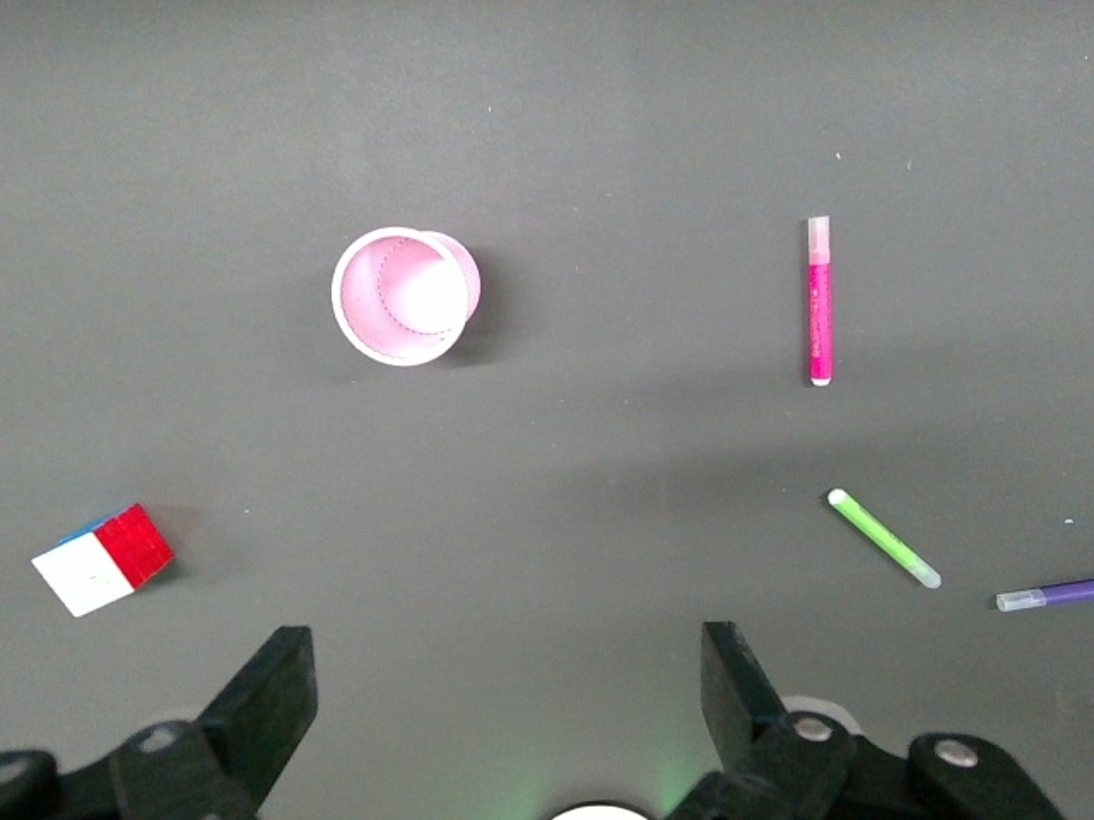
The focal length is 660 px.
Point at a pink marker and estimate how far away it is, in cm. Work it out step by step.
Location: (817, 226)
Endpoints: (820, 217), (820, 385)
Size in pixels = 385 - 217 = 168 px
Physical size ~ 13.1 cm
Distance from the camera = focal length * physical size / size in pixels = 660 * 13.1 / 168 = 51.5 cm
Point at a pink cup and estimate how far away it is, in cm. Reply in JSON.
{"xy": [404, 289], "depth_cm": 52.2}
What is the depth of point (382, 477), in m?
0.57
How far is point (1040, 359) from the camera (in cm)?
53.9
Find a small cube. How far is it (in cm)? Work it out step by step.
Location: (105, 562)
Endpoints: (82, 527), (127, 594)
Size in pixels = sqrt((127 - 82)**2 + (594 - 527)**2) = 81 px
Physical size ~ 6.5 cm
Distance from the camera = focal length * physical size / size in pixels = 660 * 6.5 / 81 = 53.0 cm
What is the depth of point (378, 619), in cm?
61.2
